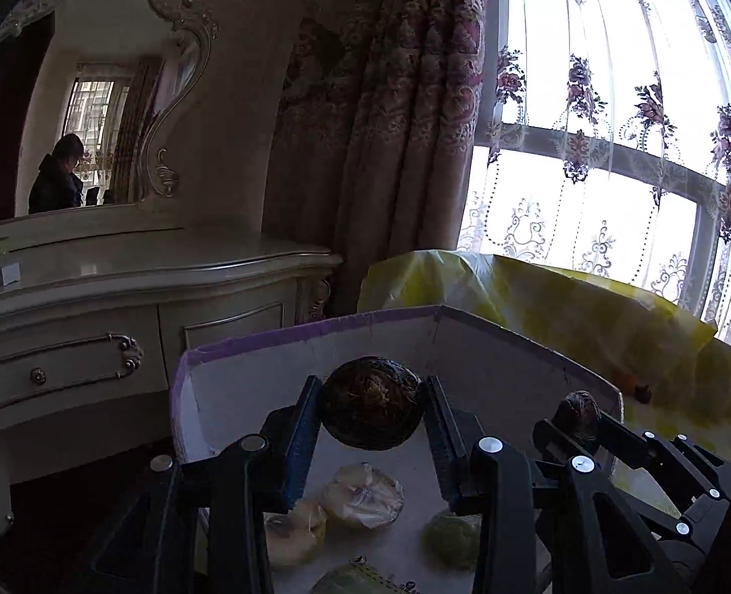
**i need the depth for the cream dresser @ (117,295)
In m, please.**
0.322 m

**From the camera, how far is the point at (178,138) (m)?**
0.642 m

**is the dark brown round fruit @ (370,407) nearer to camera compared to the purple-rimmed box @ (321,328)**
yes

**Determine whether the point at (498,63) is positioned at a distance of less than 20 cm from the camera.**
no

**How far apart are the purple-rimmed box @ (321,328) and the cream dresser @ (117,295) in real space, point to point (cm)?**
29.5 cm

